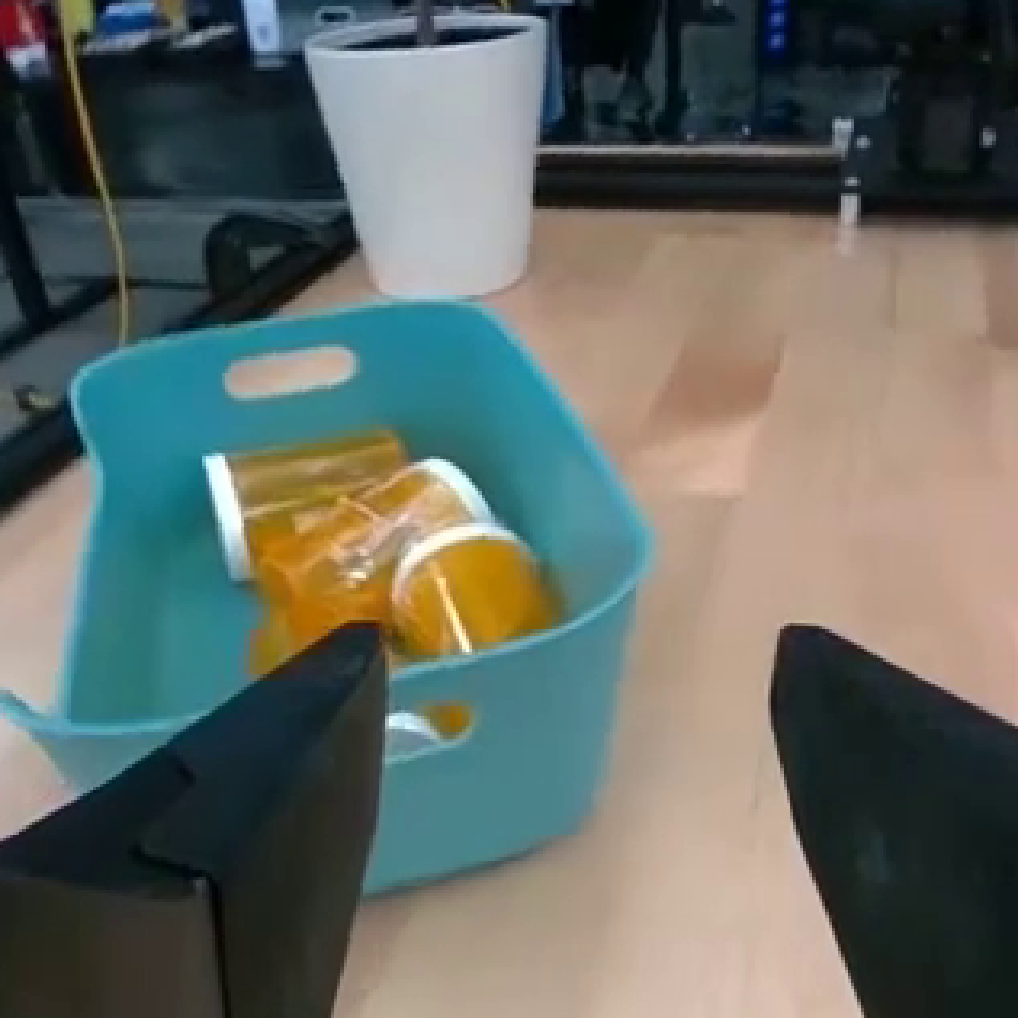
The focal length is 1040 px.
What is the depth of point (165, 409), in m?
0.38
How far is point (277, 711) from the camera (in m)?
0.08
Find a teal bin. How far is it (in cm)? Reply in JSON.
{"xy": [486, 794], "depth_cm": 24.1}
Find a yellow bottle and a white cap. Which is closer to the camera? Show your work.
Yellow bottle: at (470, 598), depth ≈ 30.3 cm
White cap: at (229, 515), depth ≈ 35.6 cm
Compare the depths: 30.3 < 35.6
Answer: yellow bottle
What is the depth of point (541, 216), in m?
0.77
